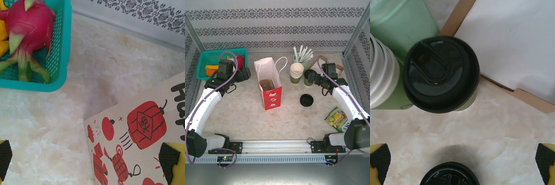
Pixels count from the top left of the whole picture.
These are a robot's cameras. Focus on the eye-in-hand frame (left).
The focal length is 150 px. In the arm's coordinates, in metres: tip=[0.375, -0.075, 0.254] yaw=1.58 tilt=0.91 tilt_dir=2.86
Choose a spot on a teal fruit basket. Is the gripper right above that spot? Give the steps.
Teal fruit basket: at (61, 46)
Spot straight below the gripper: (43, 154)
Error right in the picture ≈ 0.003 m
Error up in the picture ≈ 0.184 m
Picture right, in the arm's axes = (cos(yaw), sin(yaw)) = (cos(1.58), sin(1.58)) = (-0.009, 1.000)
Picture up, in the arm's axes = (-sin(yaw), cos(yaw)) = (-1.000, -0.009)
Move = error right * picture right + error up * picture up = 0.003 * (-0.009, 1.000) + 0.184 * (-1.000, -0.009) = (-0.184, 0.001) m
New position = tip + move = (0.375, -0.075) + (-0.184, 0.001) = (0.191, -0.074) m
Length of the move = sqrt((-0.184)^2 + 0.001^2) = 0.184 m
Lined up (within 0.02 m)? 0.184 >= 0.02, so no
